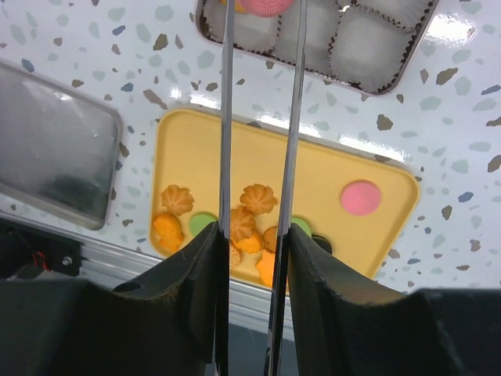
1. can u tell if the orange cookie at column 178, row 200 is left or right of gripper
For the orange cookie at column 178, row 200, it's left.
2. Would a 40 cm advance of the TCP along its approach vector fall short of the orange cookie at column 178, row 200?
No
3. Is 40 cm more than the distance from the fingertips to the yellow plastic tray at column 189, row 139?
Yes
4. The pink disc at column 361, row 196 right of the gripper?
Yes
